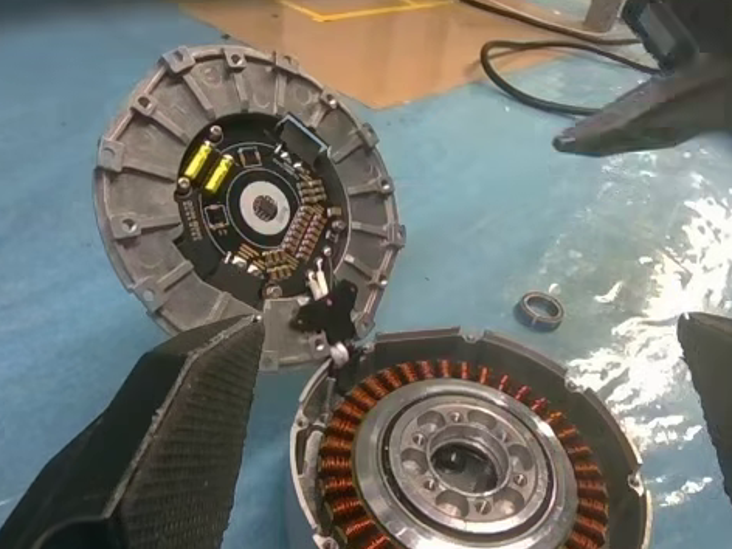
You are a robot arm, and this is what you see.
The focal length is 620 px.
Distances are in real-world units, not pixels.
**Question:** How far would I have to move to get from the spot at pixel (72, 346) to the spot at pixel (213, 65) in a straight line?
**Answer:** 0.108 metres

**Question:** what depth is the spot at pixel (72, 346) at
**Answer:** 0.209 metres

**Question:** The spot at pixel (332, 466) is how far from the camera?
**Answer:** 0.150 metres

**Question:** How long would a straight line from the spot at pixel (16, 96) to the spot at pixel (332, 466) be?
**Answer:** 0.304 metres

**Question:** The spot at pixel (244, 421) and the spot at pixel (6, 126): which is further from the camera?
**Answer:** The spot at pixel (6, 126)

**Question:** Need the farther of the spot at pixel (16, 96) and the spot at pixel (604, 467) from the camera.
**Answer:** The spot at pixel (16, 96)

